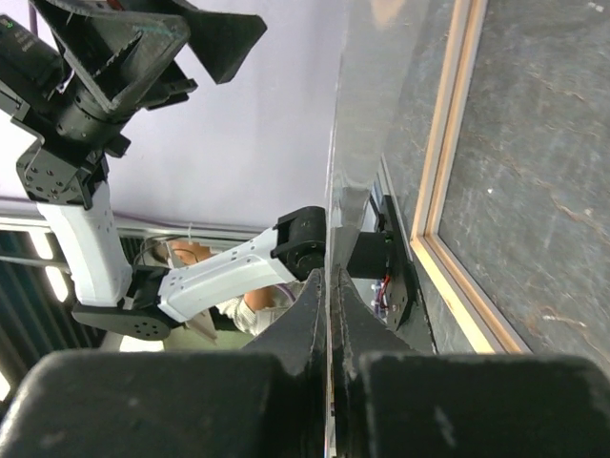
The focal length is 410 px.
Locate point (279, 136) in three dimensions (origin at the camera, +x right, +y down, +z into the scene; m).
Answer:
(-0.045, -0.172, 0.777)

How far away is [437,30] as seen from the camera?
444mm

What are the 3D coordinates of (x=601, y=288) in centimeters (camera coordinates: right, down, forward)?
(14.0, 2.8, 18.4)

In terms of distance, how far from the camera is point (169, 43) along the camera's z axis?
27.4 cm

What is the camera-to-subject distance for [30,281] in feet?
10.330

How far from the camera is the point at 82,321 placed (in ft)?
1.854

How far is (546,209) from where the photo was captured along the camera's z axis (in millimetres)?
229

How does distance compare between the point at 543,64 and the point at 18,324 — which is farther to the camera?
the point at 18,324

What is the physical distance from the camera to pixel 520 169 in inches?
10.21

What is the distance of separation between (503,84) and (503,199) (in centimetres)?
8.6

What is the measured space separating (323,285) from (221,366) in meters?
0.089

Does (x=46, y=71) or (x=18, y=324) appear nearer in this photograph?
(x=46, y=71)

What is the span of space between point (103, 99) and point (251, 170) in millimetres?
527

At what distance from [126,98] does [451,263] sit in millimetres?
283

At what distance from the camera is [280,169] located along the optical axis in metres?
0.823

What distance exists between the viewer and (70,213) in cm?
45.1

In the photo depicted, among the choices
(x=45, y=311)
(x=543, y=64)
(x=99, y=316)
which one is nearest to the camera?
(x=543, y=64)

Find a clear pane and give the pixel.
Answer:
(361,114)
